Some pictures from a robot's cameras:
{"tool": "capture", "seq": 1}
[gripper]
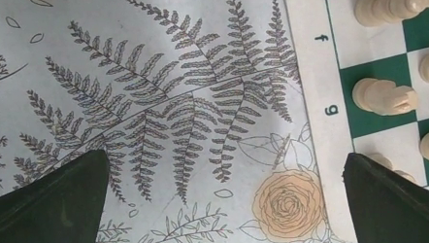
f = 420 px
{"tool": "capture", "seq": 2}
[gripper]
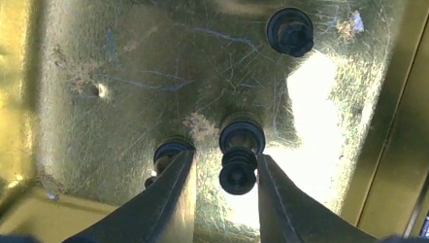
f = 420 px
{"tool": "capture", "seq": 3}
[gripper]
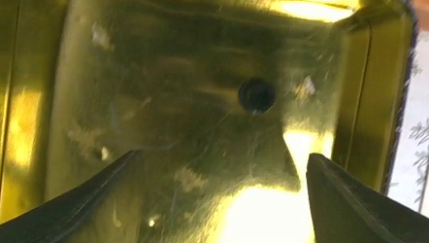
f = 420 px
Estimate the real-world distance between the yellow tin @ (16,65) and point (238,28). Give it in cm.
10.7 centimeters
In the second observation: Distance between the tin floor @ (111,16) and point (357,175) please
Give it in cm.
About 12.0 centimeters, straight-line.
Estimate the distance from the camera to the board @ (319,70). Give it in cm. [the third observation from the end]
It's roughly 20.6 centimeters from the lens.
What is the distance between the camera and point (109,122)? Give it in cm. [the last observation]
It's 20.7 centimeters away.
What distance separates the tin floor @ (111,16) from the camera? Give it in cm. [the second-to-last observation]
16.2 centimeters.
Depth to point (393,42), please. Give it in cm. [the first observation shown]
20.6 centimeters, roughly.
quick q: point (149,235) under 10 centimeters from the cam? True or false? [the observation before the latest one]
true
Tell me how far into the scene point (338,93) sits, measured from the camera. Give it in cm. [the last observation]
20.2 centimeters, roughly.
